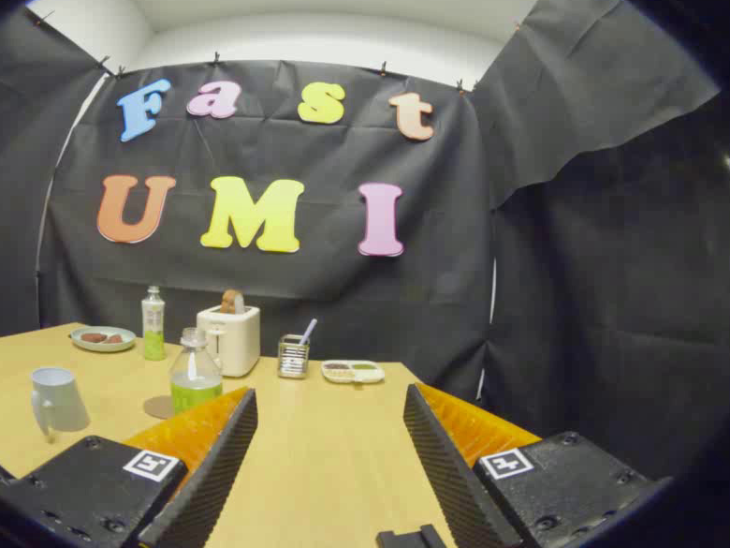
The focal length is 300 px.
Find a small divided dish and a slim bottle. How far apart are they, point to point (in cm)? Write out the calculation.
Small divided dish: pixel (354, 371), depth ≈ 72.7 cm
Slim bottle: pixel (154, 323), depth ≈ 66.9 cm
Difference across the image ≈ 53.1 cm
Depth difference = 72.7 − 66.9 = 5.8 cm
Total distance = √(difference across the image² + depth difference²) = √(53.1² + 5.8²) = 53.4 cm
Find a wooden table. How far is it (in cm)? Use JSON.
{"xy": [306, 480], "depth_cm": 27.1}
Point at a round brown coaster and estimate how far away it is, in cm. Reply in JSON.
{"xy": [156, 407], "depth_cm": 40.4}
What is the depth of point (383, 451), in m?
0.347
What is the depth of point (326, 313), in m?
0.980
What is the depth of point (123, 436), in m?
0.274
